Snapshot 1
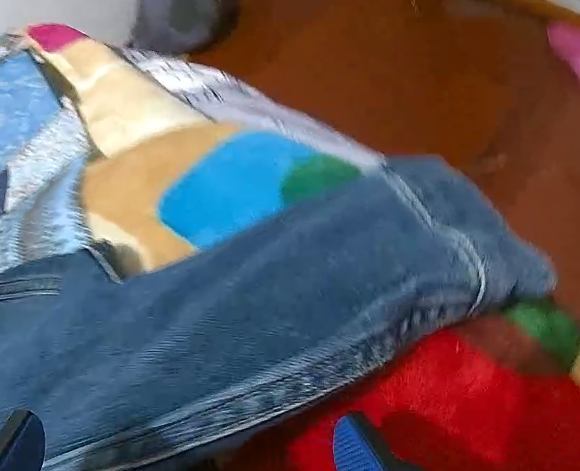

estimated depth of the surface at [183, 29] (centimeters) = 121.0
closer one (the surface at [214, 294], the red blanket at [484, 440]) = red blanket at [484, 440]
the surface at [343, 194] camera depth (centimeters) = 18.9
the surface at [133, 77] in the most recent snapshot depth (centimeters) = 55.1
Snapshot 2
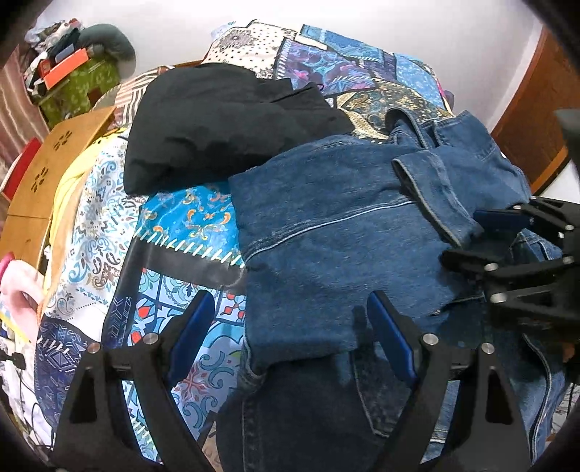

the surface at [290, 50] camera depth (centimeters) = 38.3
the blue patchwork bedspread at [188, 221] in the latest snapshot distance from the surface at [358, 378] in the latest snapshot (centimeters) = 21.1
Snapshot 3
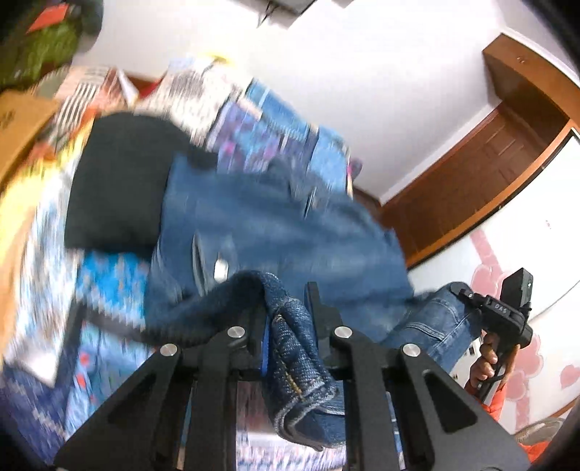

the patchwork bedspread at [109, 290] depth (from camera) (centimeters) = 20.0
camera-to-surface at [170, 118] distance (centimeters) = 36.0
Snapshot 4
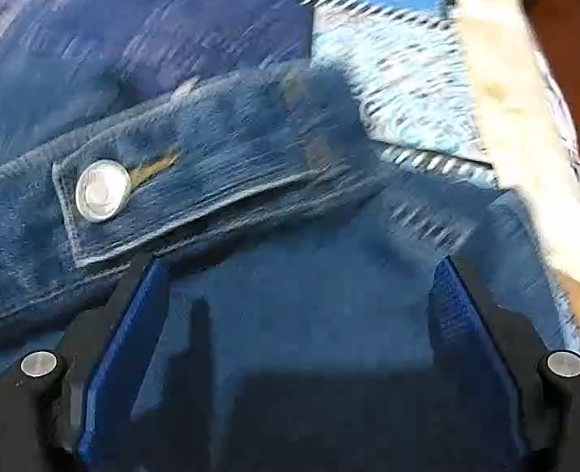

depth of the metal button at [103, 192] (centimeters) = 14.5
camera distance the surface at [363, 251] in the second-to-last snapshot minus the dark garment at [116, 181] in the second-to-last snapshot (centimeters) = 21.2
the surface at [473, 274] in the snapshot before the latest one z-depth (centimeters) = 99.6
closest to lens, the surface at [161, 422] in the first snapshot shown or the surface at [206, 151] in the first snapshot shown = surface at [161, 422] in the first snapshot shown
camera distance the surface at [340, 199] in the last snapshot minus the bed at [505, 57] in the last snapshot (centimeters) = -22.8
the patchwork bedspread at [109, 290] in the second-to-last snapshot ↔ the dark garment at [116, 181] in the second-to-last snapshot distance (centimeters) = 13.4
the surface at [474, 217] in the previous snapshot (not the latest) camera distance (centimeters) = 101.7
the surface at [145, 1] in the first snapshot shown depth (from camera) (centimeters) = 120.9
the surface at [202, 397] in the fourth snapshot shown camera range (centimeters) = 14.5
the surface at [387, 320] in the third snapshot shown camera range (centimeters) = 33.3
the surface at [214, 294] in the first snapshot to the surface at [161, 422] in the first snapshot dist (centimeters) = 5.3
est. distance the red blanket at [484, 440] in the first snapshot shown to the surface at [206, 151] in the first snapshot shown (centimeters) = 22.7
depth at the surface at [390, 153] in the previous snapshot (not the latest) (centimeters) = 182.8
